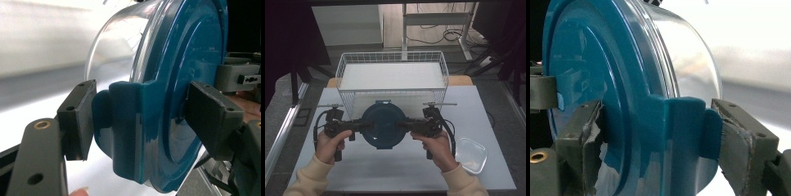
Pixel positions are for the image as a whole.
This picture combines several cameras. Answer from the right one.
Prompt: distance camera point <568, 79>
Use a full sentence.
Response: The z-distance from the camera to point <568, 79> is 15.1 cm.

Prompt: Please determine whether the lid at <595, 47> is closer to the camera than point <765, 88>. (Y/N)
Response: Y

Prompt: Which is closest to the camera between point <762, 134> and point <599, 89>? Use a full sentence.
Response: In the comparison between point <762, 134> and point <599, 89>, the closer to the camera is point <762, 134>.

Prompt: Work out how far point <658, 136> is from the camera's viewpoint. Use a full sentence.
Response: From the look of it, point <658, 136> is 7.5 cm from the camera.

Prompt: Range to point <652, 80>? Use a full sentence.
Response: Along the camera's viewing axis, point <652, 80> is 8.0 cm out.

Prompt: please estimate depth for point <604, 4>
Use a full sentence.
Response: Relative to the camera, point <604, 4> sits at a depth of 8.9 cm.

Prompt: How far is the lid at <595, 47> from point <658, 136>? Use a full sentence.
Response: The Euclidean distance from the lid at <595, 47> to point <658, 136> measures 5.2 cm.

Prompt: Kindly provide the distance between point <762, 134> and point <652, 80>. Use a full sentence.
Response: The 3D distance between point <762, 134> and point <652, 80> comes to 4.0 cm.

